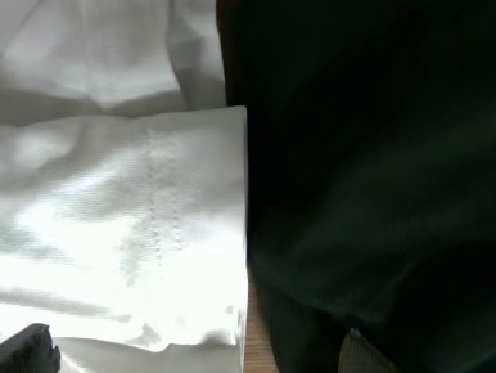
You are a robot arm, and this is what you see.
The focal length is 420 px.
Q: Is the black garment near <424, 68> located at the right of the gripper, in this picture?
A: yep
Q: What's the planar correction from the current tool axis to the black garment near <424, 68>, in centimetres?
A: In the tool frame, pointing the fingers straight at the black garment near <424, 68> calls for a shift of 5.4 cm to the right and 5.7 cm up.
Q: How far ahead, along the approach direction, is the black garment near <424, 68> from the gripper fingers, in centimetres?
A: The fingertips would come level with the black garment near <424, 68> after a forward move of 3.1 cm.
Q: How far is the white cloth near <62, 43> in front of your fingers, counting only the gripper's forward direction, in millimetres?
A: Counting only the direction the gripper points, the white cloth near <62, 43> is ahead of the jaw tips by 51 mm.
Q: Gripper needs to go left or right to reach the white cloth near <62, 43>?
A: The white cloth near <62, 43> is positioned to the gripper's left.
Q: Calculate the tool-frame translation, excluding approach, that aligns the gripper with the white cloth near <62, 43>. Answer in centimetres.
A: The alignment correction needed for the white cloth near <62, 43> in the gripper frame is 3.8 cm to the left and 6.1 cm up.
